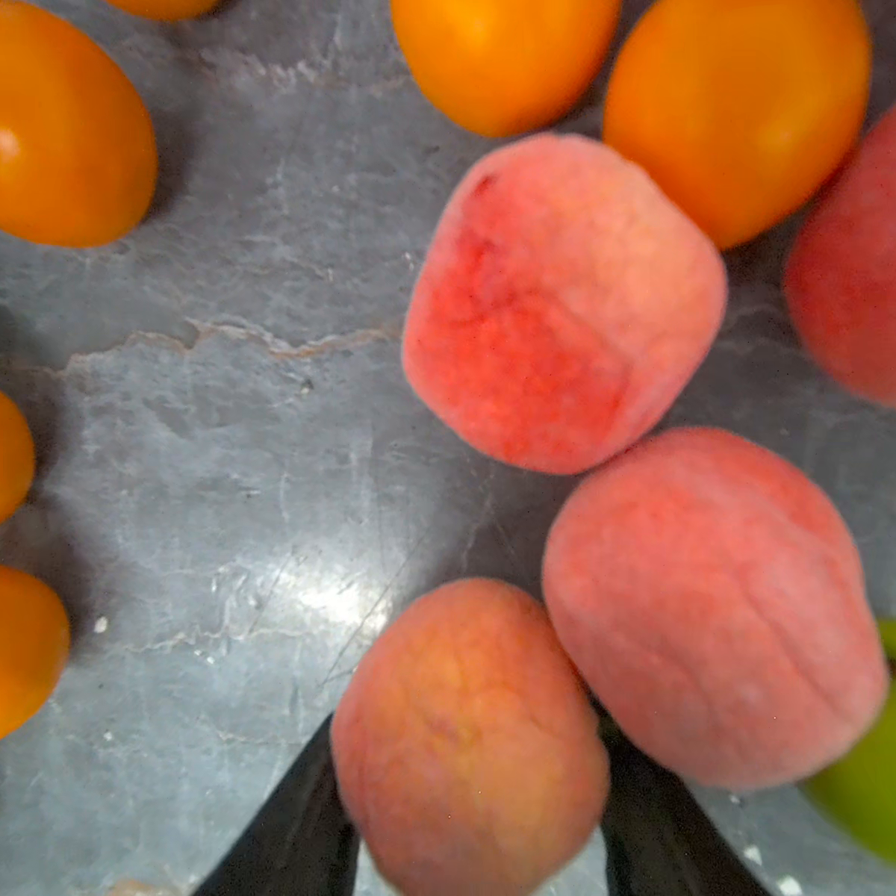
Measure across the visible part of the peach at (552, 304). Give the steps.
Real span: about 3.6 cm
Edge pixels: (440, 221), (676, 396)
Span in pixels = sqrt((676 - 440)^2 + (396 - 221)^2) = 294 px
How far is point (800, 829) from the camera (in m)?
0.096
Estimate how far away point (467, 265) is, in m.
0.059
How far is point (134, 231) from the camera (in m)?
0.100
